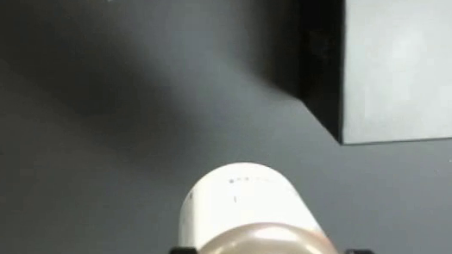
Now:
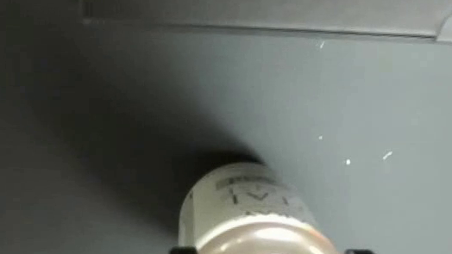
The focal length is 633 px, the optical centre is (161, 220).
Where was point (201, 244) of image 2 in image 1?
moved
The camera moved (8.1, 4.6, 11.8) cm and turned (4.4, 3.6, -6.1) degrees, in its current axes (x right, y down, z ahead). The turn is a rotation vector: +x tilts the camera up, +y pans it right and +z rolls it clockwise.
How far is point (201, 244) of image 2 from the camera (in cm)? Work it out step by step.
Match in image 1: it moved, so can't triangulate
Depth ≈ 17.8 cm
